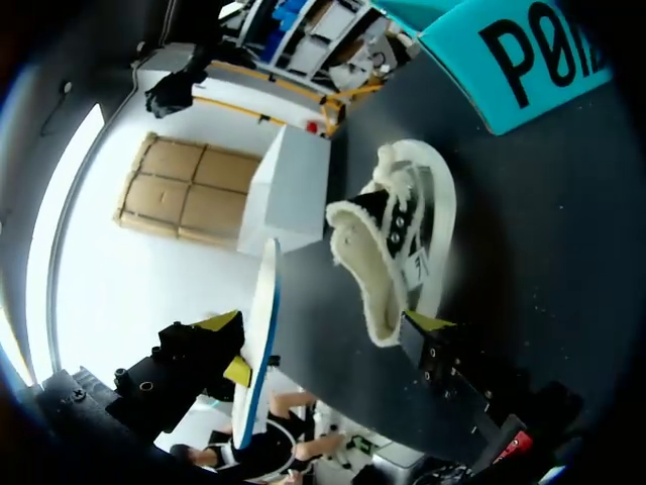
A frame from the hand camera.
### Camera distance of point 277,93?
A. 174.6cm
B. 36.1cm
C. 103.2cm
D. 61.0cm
A. 174.6cm

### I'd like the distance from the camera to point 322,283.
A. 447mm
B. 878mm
A. 447mm

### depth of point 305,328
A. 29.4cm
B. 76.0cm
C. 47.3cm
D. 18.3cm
C. 47.3cm

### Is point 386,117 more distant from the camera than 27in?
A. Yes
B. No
B. No

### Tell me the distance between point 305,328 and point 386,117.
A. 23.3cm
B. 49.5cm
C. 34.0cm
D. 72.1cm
B. 49.5cm

